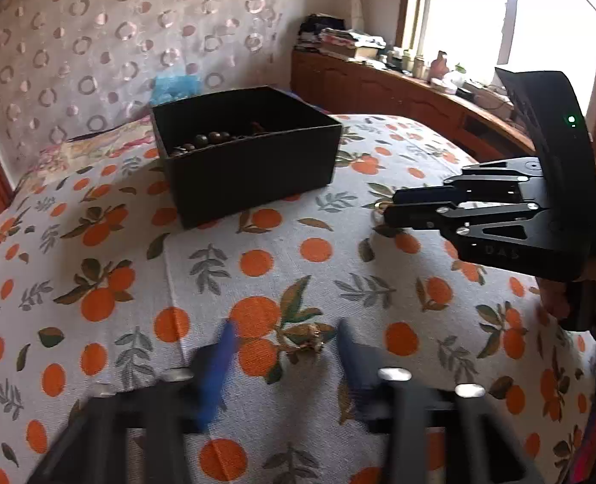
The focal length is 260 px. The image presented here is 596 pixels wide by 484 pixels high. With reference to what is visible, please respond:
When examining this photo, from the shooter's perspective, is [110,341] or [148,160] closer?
[110,341]

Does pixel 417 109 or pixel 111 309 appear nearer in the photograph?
pixel 111 309

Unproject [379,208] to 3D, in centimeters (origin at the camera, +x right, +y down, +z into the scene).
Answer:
(6.7, -2.8, 20.7)

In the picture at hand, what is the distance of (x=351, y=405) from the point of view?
4.12 inches

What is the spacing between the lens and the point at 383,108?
1.370 metres

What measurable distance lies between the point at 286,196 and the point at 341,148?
0.115 m

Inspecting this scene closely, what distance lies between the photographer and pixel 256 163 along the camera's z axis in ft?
0.540

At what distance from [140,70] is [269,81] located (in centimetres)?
104.1

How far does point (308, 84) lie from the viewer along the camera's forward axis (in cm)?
184.5

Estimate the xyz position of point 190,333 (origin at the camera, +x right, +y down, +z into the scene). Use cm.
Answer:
(-5.5, 4.6, 12.1)

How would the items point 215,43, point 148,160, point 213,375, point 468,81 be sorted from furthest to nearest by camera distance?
point 215,43 > point 468,81 > point 148,160 > point 213,375

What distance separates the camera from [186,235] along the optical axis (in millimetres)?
167

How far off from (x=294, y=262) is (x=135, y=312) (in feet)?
0.328

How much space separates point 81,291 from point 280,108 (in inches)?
9.20

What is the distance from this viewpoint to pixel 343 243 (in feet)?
0.575

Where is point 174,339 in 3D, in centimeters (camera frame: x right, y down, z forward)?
(-6.3, 5.0, 11.7)

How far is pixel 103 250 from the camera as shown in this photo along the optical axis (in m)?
0.150

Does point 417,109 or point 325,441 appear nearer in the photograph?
point 325,441

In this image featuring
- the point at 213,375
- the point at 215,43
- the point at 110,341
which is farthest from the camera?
the point at 215,43

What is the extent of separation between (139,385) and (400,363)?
134 millimetres

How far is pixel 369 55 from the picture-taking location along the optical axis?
4.647 feet

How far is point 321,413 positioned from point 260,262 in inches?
3.64

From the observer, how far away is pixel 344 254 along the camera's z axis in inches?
6.67
